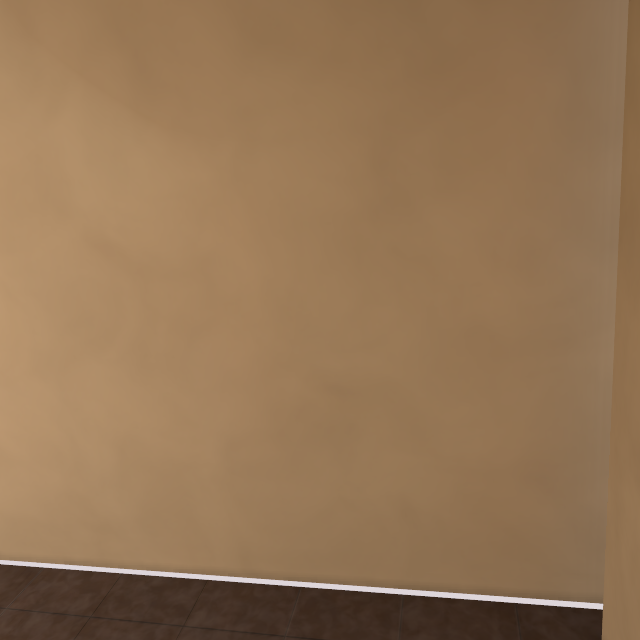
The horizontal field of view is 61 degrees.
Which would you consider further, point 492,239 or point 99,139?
point 99,139

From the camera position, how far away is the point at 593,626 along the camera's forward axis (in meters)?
1.45

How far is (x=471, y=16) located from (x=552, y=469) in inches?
43.09

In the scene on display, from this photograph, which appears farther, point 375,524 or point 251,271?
point 375,524

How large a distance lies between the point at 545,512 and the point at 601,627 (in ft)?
1.09

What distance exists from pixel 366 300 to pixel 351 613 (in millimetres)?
934

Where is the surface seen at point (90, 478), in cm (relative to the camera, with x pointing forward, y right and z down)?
(177.9, -75.3, 52.0)

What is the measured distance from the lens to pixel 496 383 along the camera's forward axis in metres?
1.36

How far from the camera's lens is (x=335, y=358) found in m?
1.44

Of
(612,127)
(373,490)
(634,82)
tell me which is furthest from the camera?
(373,490)

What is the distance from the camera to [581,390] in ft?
4.34

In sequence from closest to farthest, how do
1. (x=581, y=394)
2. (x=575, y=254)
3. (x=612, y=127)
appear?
(x=612, y=127) < (x=575, y=254) < (x=581, y=394)

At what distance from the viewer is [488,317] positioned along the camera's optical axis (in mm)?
1314

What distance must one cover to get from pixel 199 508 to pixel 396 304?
931 mm

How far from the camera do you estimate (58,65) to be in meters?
1.34

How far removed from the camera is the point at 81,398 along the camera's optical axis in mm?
1676

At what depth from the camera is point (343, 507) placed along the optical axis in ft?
5.23

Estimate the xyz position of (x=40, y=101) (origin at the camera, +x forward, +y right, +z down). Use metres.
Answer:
(1.384, -0.713, -0.558)

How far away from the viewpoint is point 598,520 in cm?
142.8

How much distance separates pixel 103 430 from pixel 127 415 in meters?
0.11

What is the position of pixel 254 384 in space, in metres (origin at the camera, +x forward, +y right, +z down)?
(1.522, -0.184, 0.181)

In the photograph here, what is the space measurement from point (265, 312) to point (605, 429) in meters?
0.91
